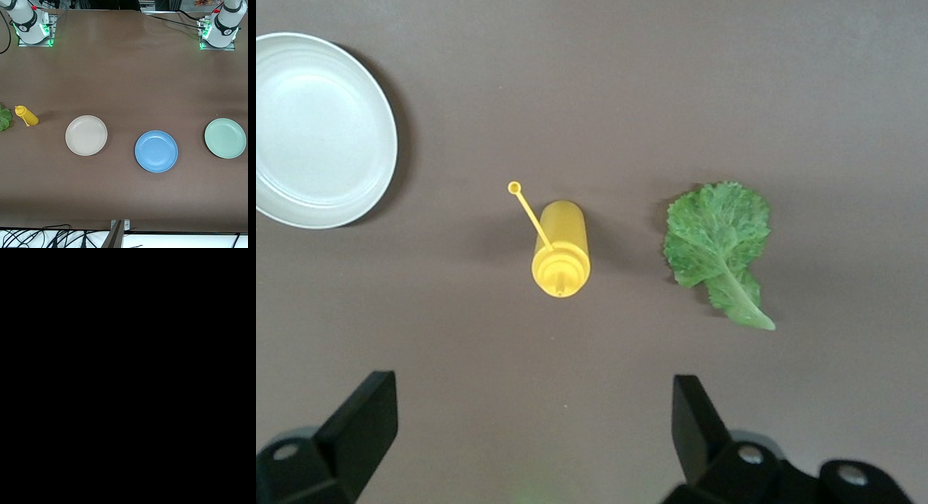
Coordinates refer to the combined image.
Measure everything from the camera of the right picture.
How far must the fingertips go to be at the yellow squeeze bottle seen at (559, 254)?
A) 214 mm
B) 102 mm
A
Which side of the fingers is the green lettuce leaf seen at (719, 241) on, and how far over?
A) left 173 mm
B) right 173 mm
B
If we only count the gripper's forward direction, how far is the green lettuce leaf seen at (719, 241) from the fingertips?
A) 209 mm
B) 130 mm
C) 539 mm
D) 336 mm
D
